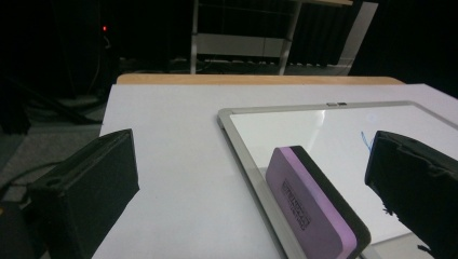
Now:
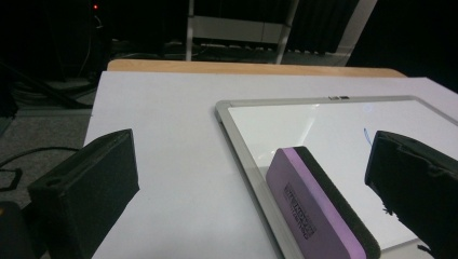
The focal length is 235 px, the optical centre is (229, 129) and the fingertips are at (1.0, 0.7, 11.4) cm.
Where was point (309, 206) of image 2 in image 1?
[304, 198]
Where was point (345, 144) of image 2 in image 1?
[343, 146]
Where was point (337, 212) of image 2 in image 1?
[330, 202]
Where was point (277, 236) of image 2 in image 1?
[276, 229]
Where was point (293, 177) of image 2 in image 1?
[289, 173]
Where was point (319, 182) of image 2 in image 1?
[313, 176]
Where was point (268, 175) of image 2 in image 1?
[267, 173]
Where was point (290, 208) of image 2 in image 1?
[287, 203]
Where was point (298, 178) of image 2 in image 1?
[294, 173]
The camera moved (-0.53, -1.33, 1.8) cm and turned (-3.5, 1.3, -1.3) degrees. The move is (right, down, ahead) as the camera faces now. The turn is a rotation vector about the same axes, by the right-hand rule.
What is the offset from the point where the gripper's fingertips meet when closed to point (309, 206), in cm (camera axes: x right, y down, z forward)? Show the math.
Same point in image 1: (304, 198)
Lens distortion: small
Corrected for the turn = (304, 198) rotated by (3.5, -1.3, 1.3) degrees = (296, 184)
Shift in y = 184 - 206 = -22 px
Pixels from centre = 184 - 129 = 55 px
Depth = (focal length · move down - pixels from centre · move ahead) / shift = (235 · (-1.33) - 55 · 1.8) / (-22) = (-312.55 - 99) / (-22) = -411.55 / (-22) = 18.7 cm
Right of the camera = (x - centre x) · depth / focal length = (309 - 229) · 18.7 / 235 = 6.4 cm
Down from the camera = (y - centre y) · depth / focal length = (206 - 129) · 18.7 / 235 = 6.1 cm
Offset = (right, down, depth) - fingertips = (6.4, 6.1, 18.7) - (1.0, 0.7, 11.4) = (5.4, 5.4, 7.3) cm
Between the fingers? no
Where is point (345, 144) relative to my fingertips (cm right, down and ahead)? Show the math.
Same point in image 1: (343, 146)
Lens distortion: small
Corrected for the turn = (343, 146) rotated by (3.5, -1.3, 1.3) degrees = (336, 134)
Shift in y = 134 - 144 = -10 px
Pixels from centre = 134 - 129 = 5 px
Depth = (focal length · move down - pixels from centre · move ahead) / shift = (235 · (-1.33) - 5 · 1.8) / (-10) = (-312.55 - 9) / (-10) = -321.55 / (-10) = 32.2 cm
Right of the camera = (x - centre x) · depth / focal length = (345 - 229) · 32.2 / 235 = 15.9 cm
Down from the camera = (y - centre y) · depth / focal length = (144 - 129) · 32.2 / 235 = 2.1 cm
Offset = (right, down, depth) - fingertips = (15.9, 2.1, 32.2) - (1.0, 0.7, 11.4) = (14.9, 1.4, 20.8) cm
Between the fingers? no
